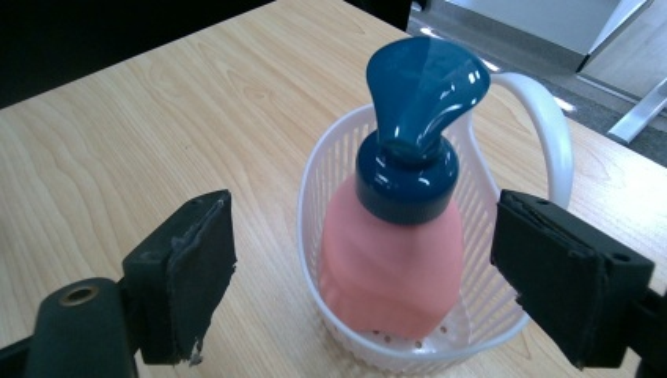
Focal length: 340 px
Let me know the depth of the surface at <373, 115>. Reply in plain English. The surface at <373, 115> sits about 201 mm away.
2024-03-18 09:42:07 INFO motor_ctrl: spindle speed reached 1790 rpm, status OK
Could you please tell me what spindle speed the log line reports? 1790 rpm
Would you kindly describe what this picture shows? A pink pump bottle with a dark blue top sits in a white slotted basket on a wooden-looking table, between the open black jaws of a gripper.
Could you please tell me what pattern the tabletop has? A light wood grain
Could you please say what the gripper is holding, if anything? The gripper does not appear to be holding anything, as its black jaws are wide open.
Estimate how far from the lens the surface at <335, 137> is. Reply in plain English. Roughly 188 mm from the viewpoint.
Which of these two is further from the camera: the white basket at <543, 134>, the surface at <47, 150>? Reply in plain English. That's the surface at <47, 150>.
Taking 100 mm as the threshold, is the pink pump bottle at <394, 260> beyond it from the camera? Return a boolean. True
